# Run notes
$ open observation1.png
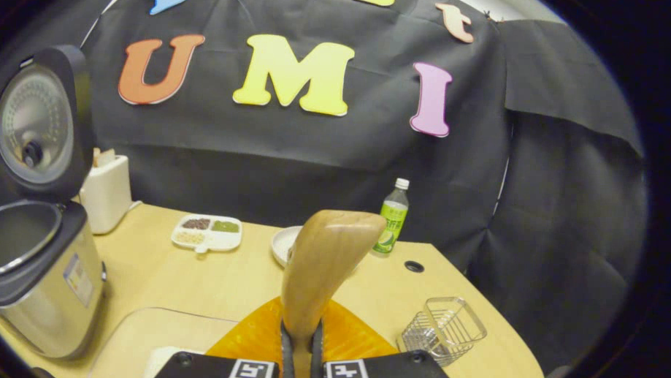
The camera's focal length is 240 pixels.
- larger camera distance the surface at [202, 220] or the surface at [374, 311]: the surface at [202, 220]
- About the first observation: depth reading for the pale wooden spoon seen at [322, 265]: 83 mm
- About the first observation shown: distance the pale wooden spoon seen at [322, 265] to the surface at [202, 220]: 546 mm
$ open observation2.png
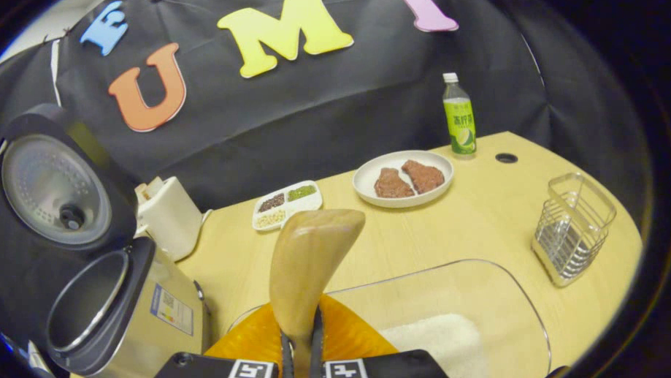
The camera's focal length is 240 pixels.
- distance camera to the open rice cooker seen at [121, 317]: 95 mm
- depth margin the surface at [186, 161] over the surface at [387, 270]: 310 mm
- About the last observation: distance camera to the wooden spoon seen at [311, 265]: 84 mm
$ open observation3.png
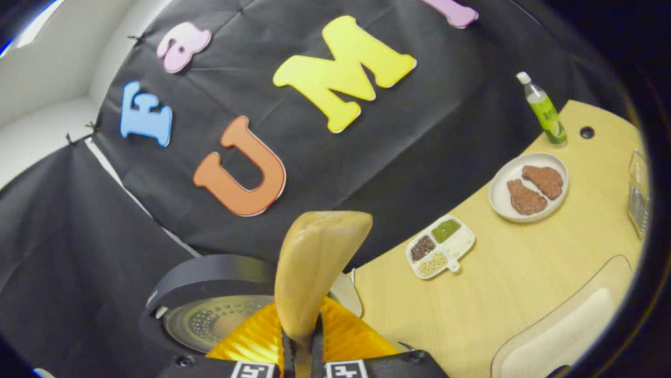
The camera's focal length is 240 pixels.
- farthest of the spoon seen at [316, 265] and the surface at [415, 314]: the surface at [415, 314]
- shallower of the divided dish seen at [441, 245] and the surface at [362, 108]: the divided dish seen at [441, 245]
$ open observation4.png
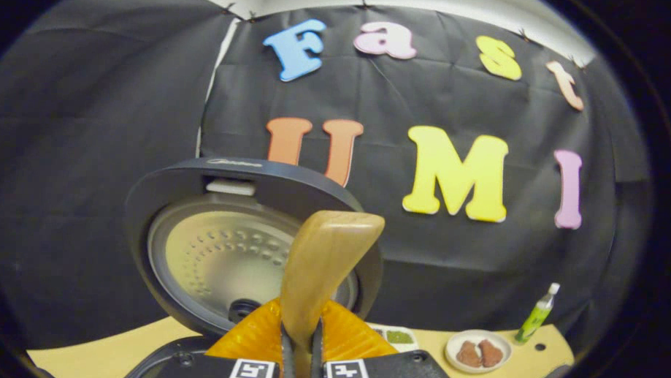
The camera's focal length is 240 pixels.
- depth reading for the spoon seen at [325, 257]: 85 mm
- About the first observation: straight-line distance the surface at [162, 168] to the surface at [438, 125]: 926 mm
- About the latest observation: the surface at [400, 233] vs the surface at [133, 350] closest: the surface at [133, 350]
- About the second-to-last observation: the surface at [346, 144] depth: 647 mm
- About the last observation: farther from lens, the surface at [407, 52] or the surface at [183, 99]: the surface at [407, 52]
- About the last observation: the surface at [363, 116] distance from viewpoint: 682 mm
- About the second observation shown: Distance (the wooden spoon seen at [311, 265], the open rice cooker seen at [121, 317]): 176 mm
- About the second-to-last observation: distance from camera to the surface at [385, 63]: 563 mm
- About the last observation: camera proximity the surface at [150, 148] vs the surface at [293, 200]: the surface at [293, 200]
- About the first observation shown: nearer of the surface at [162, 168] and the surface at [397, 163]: the surface at [162, 168]
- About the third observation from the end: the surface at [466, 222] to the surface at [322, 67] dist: 553 mm
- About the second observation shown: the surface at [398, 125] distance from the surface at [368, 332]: 662 mm
